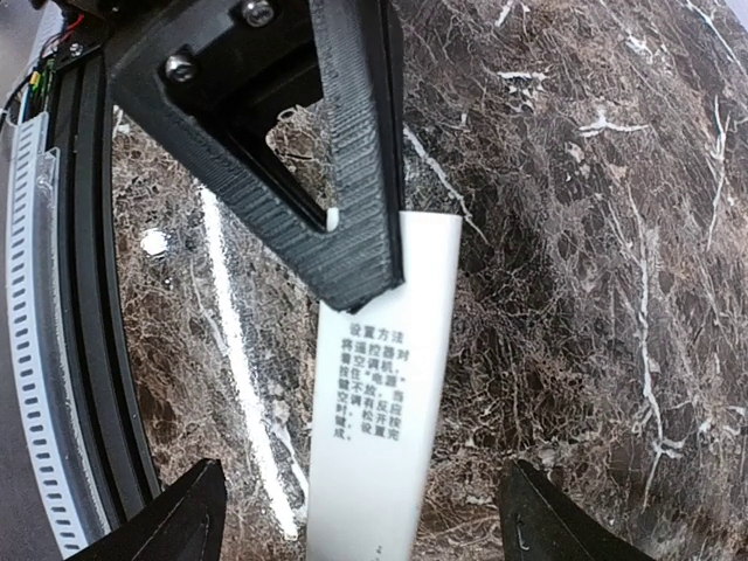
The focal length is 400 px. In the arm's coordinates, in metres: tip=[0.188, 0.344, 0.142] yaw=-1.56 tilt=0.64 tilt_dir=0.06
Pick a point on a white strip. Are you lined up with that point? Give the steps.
White strip: pixel (380, 355)
Spot straight below the gripper: (364, 484)
Offset right in the picture ≈ 0.004 m
Offset up in the picture ≈ 0.033 m
Picture right, in the arm's axes = (cos(yaw), sin(yaw)) = (cos(-1.56), sin(-1.56)) = (0.011, -1.000)
Picture up, in the arm's axes = (-sin(yaw), cos(yaw)) = (1.000, 0.011)
Move = offset right × picture right + offset up × picture up = 0.004 × (0.011, -1.000) + 0.033 × (1.000, 0.011) = (0.033, -0.004) m
Goal = tip + move = (0.188, 0.344) + (0.033, -0.004) = (0.221, 0.340) m
Distance to move = √(0.033² + (-0.004)²) = 0.033 m
Lined up (within 0.02 m)? 0.033 ≥ 0.02, so no
